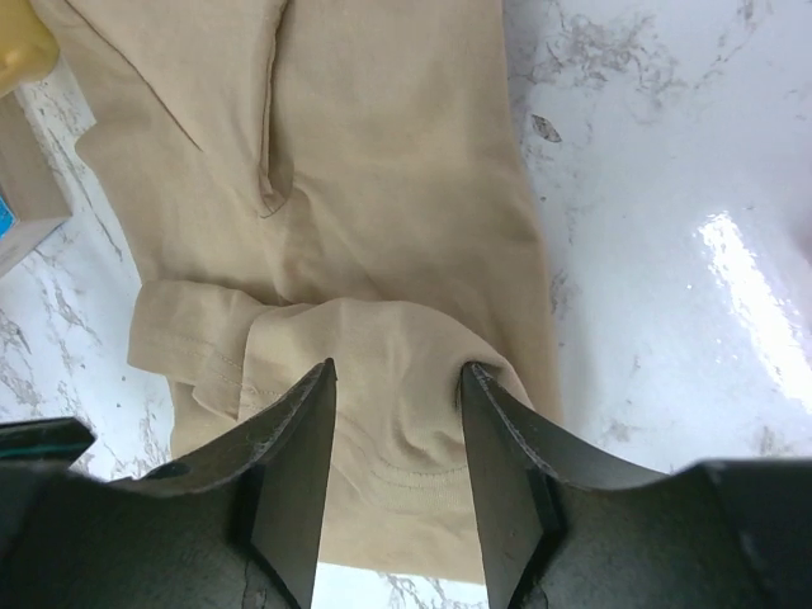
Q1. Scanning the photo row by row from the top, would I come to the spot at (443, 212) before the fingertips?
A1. Yes.

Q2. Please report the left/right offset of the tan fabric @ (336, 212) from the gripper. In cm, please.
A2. From here, 2.6 centimeters to the left.

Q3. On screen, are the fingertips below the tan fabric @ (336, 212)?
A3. Yes.

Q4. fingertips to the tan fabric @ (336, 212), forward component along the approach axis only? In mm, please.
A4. Around 89 millimeters to go.

